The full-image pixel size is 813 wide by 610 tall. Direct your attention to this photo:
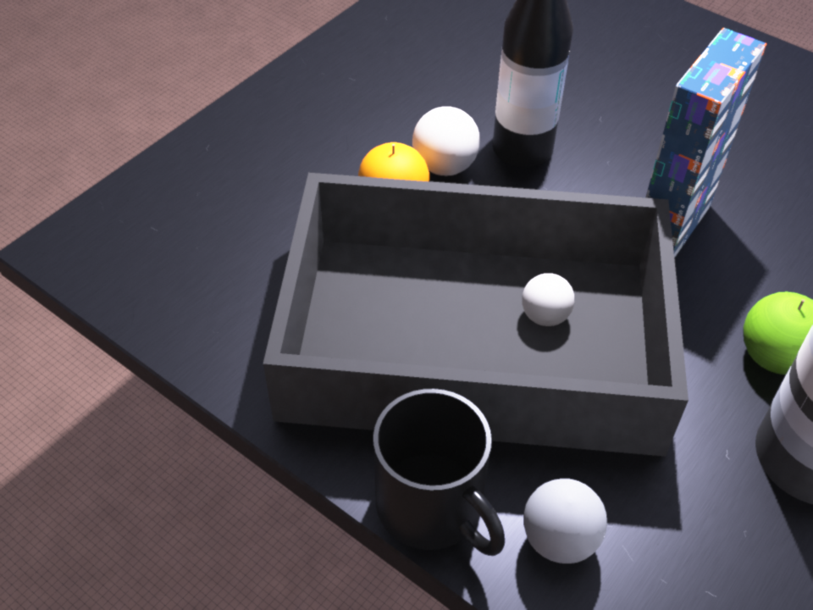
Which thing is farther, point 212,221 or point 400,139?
point 400,139

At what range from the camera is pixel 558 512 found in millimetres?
652

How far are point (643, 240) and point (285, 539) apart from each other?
736mm

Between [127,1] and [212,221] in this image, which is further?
[127,1]

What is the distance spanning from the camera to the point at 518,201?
0.816 m

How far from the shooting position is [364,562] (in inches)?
52.38

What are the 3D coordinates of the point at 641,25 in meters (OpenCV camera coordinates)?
(0.261, -0.310, 1.094)

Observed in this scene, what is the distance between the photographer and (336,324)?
2.681 ft

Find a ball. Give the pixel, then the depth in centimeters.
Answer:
(548, 300), 78.7 centimeters

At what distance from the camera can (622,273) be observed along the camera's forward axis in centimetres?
85.6

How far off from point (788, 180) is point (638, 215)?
0.215 m

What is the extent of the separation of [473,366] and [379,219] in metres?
0.156

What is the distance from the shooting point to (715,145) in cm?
78.7

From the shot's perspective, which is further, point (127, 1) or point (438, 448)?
point (127, 1)

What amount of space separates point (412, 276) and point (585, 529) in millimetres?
288

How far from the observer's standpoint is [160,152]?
0.954m

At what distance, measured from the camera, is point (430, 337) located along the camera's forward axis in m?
0.809

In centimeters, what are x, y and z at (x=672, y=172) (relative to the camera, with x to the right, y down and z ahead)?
(21.6, -10.7, 79.7)
